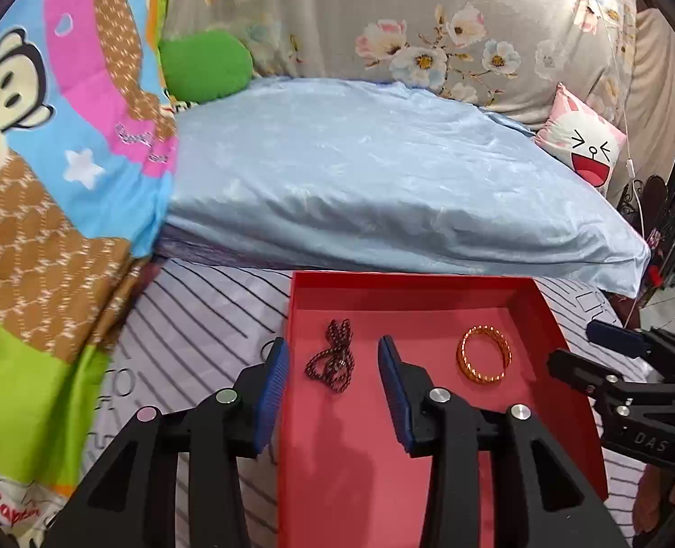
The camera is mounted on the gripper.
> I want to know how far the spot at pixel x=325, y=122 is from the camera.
0.514 meters
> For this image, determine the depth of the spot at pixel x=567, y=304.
0.279 meters
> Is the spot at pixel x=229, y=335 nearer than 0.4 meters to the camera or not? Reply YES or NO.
YES
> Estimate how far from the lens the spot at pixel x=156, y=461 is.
0.048 meters
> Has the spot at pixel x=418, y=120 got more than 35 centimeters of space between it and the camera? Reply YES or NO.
YES
